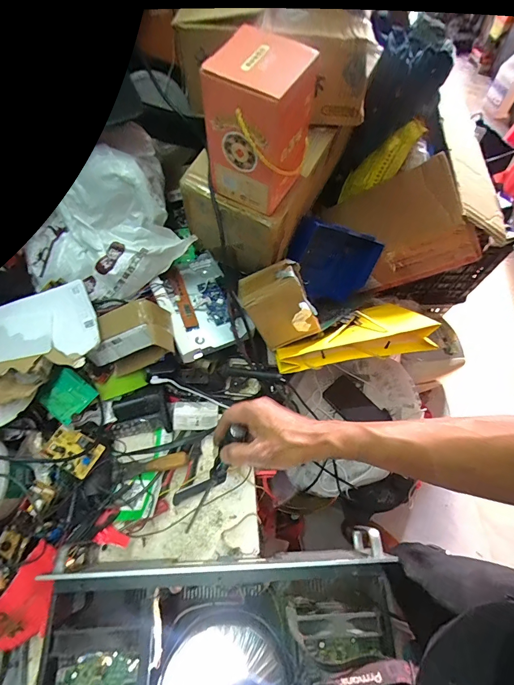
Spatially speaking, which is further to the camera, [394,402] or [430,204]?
[394,402]

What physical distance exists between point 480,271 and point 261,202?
0.84 metres

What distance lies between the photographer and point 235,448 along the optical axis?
16.46 inches

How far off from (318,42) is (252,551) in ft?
2.56

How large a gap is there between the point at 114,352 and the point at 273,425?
0.30 meters

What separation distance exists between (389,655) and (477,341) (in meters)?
1.26

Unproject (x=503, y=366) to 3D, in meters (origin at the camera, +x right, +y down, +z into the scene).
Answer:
(0.983, 0.094, 1.389)

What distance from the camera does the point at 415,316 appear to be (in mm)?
671

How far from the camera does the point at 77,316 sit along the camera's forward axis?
0.55 meters

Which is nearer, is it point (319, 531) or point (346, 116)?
point (346, 116)

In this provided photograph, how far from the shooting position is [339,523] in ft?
3.83

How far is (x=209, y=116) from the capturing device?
1.512 ft

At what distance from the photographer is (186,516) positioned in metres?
0.60

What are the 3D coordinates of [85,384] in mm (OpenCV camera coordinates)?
(-285, 70, 579)

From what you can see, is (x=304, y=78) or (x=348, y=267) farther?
(x=348, y=267)

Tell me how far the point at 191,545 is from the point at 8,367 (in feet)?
1.31

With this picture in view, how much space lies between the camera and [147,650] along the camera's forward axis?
436 millimetres

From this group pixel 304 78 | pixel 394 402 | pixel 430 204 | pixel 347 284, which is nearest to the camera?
pixel 304 78

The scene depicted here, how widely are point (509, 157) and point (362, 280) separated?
0.62 metres

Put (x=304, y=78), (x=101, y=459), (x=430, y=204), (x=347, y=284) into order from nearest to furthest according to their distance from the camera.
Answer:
(x=304, y=78) < (x=101, y=459) < (x=430, y=204) < (x=347, y=284)

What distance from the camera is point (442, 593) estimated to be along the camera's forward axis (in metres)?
0.52

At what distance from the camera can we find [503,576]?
46.4 cm

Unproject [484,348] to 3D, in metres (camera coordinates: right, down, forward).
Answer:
(0.905, 0.026, 1.384)
